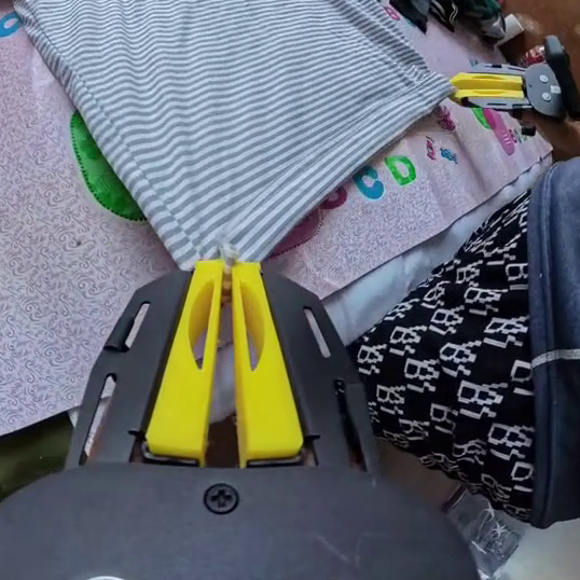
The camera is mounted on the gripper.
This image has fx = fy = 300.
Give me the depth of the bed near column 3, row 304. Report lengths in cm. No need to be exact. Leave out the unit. 17
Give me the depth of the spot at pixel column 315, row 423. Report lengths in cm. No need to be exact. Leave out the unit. 7
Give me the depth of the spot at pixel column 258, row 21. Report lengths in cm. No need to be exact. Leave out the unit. 30
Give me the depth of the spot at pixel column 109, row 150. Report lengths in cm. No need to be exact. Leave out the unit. 19
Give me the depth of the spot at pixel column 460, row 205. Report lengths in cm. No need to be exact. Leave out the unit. 45
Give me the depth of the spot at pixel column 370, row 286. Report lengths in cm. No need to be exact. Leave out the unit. 34
